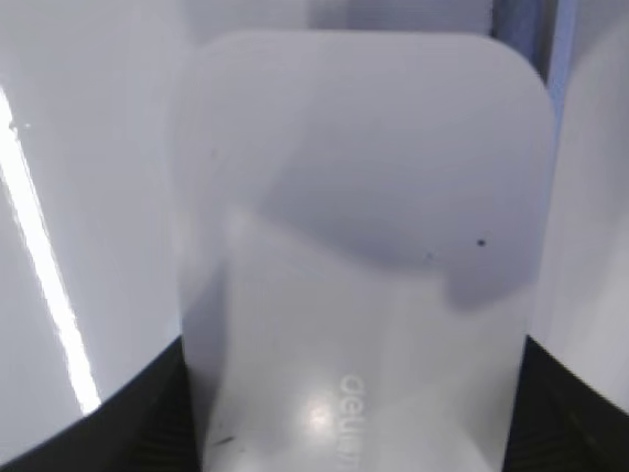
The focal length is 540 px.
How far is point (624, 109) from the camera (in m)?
0.145
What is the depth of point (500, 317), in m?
0.093
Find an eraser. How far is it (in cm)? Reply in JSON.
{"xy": [364, 277], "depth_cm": 8.9}
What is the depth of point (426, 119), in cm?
8.3
